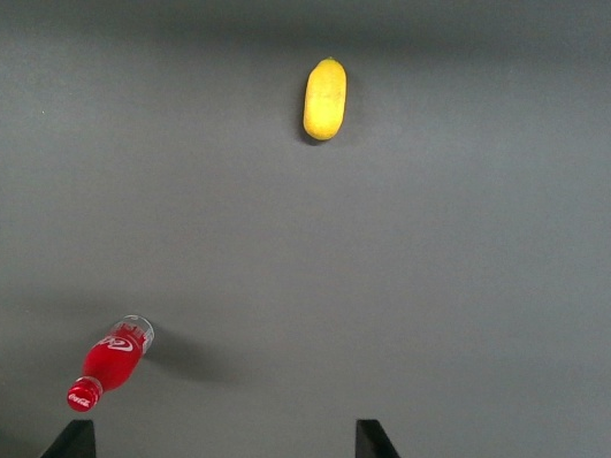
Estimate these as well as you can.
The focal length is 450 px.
Which direction, left or right, is a sideways-moving arm going if it passes over the yellow lemon before the red bottle at (111, 363)?
Answer: Left
Measuring in pixels up from the bottom edge of the photo, is the yellow lemon at a greater height than the red bottle at (111, 363)?
Answer: Yes
If tape were laid horizontally from the left edge of the picture, which would it reach only using more tape, the red bottle at (111, 363) or the yellow lemon?
Answer: The yellow lemon
